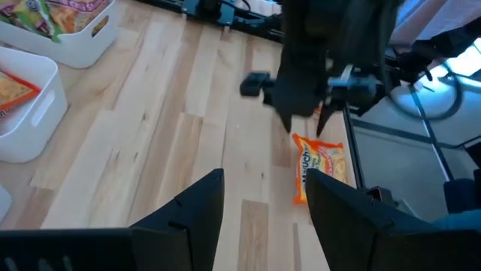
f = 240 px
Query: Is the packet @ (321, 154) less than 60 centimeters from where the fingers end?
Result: Yes
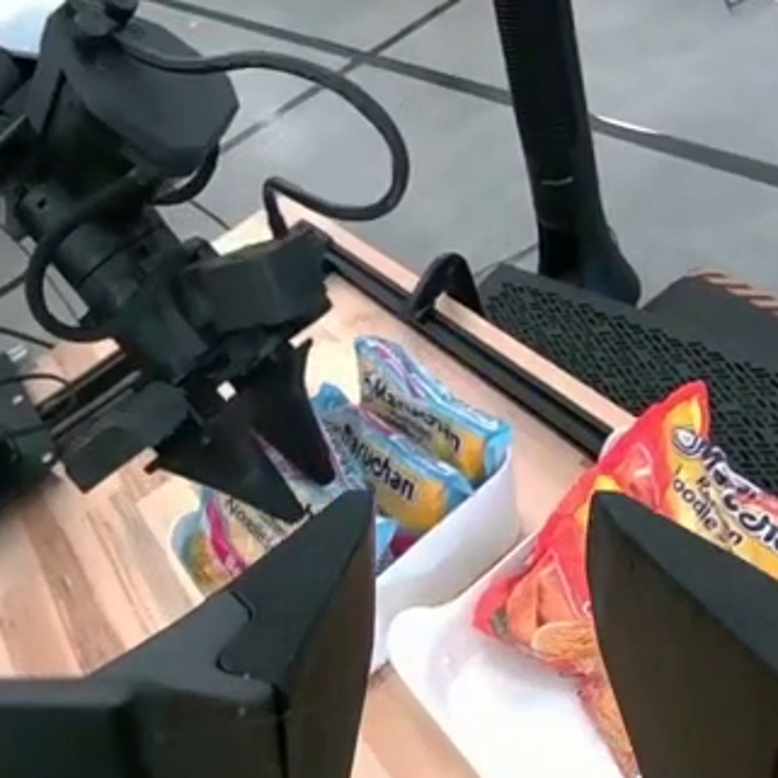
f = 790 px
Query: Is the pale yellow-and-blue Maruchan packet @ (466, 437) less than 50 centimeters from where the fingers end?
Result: Yes
